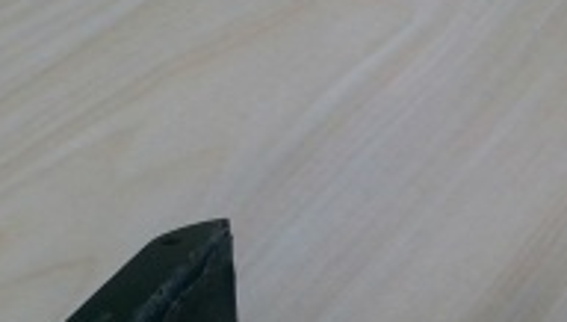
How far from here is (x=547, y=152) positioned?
0.548ft

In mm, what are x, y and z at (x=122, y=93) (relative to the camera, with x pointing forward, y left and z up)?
(184, 41, 17)

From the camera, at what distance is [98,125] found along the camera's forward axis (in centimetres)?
17.8

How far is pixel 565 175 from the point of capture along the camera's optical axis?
0.163m

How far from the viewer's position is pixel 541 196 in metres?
0.160

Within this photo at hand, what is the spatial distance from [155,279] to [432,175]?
0.330 feet

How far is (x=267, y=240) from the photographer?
158 millimetres

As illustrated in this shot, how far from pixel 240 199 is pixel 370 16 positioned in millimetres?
73

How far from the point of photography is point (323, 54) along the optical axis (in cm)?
18.9

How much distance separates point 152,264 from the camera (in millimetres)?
85

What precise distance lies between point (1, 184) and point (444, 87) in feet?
0.381

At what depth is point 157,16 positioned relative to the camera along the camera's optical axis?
7.83 inches

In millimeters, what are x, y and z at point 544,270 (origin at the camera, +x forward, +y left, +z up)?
(149, -64, -27)

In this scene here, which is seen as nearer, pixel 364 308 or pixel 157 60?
pixel 364 308

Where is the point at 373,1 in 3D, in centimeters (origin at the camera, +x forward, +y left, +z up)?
(20.0, -2.8, 4.9)

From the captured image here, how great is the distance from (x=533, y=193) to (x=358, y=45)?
2.64 inches

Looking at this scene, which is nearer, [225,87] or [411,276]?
[411,276]

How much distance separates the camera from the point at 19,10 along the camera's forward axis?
202 mm

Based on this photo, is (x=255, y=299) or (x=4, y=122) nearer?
(x=255, y=299)

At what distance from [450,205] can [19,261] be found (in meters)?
0.102

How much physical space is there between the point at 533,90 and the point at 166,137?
102 mm
